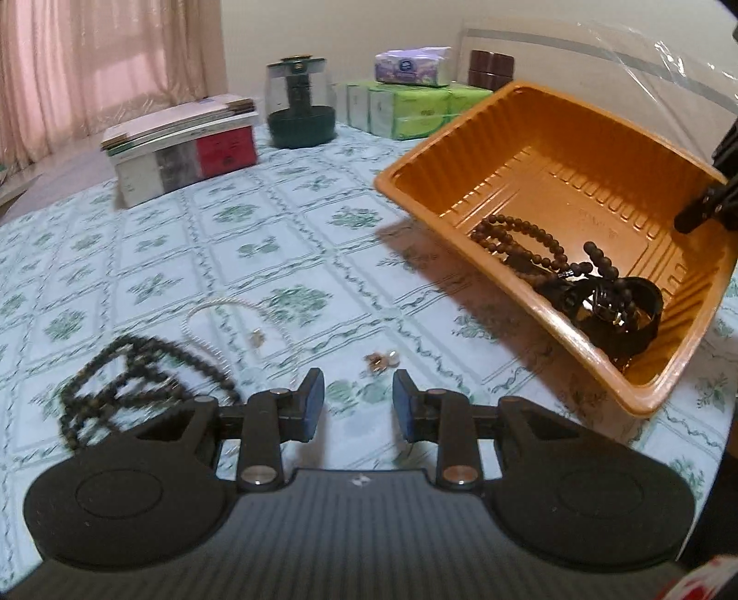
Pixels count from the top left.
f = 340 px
- the spot at (200, 385) or the spot at (104, 98) in front: The spot at (200, 385).
- the spot at (270, 10) camera range: 95.2 centimetres.
- camera depth of the spot at (302, 563): 3.9 centimetres.
